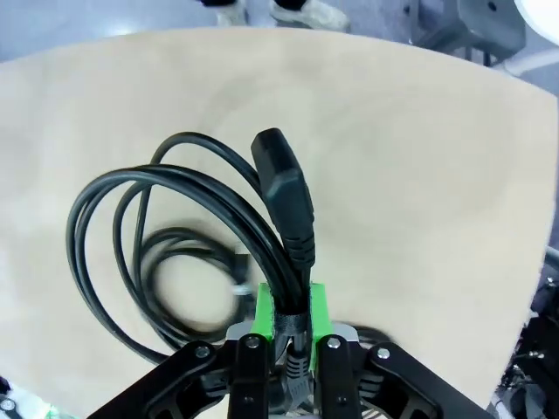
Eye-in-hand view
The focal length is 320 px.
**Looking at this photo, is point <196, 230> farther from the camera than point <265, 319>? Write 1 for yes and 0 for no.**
1

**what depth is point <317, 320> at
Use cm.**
11.1

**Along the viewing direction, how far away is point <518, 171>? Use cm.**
29.0

